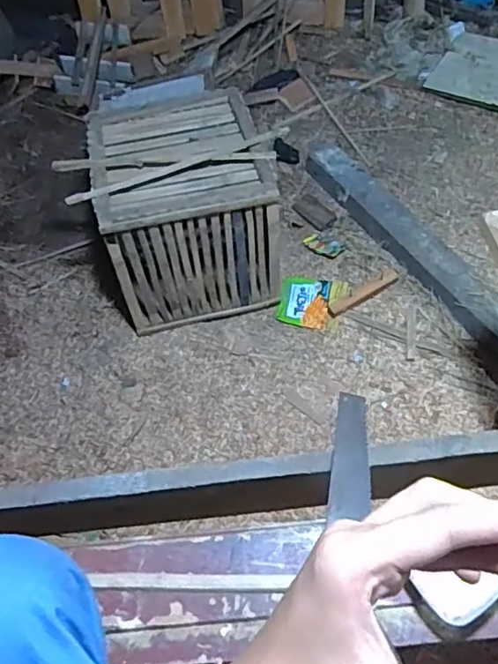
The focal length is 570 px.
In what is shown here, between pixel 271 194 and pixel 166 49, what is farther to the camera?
pixel 166 49

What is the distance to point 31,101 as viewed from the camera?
7.110ft

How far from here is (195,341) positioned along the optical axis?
4.943 feet

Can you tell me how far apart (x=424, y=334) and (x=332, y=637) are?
4.215 feet

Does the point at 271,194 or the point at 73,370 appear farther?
the point at 73,370

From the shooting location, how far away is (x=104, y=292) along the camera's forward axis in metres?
1.578

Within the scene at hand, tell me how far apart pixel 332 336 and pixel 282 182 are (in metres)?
0.595

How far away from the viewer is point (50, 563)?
340 millimetres

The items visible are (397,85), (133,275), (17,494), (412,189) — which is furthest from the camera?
(397,85)

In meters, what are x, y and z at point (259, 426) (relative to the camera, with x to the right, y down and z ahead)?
(0.026, 0.218, 1.362)

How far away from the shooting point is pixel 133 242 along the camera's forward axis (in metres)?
1.273

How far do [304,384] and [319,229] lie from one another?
1.657 feet

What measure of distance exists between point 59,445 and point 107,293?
417 millimetres

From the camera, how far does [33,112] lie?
6.815 ft

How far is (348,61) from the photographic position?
2106 millimetres

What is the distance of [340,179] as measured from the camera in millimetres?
1720

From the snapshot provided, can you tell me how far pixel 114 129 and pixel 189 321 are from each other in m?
0.532

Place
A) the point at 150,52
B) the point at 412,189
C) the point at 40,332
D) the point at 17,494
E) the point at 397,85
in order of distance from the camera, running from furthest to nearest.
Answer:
the point at 150,52, the point at 397,85, the point at 412,189, the point at 40,332, the point at 17,494

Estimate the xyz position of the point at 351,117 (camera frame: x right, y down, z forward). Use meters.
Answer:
(0.361, -0.759, 1.949)

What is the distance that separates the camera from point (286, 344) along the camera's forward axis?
58.65 inches

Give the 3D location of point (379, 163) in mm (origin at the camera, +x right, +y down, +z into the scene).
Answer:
(431, -558, 1832)

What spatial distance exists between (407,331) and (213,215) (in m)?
0.575

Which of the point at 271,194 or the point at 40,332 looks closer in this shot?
the point at 271,194
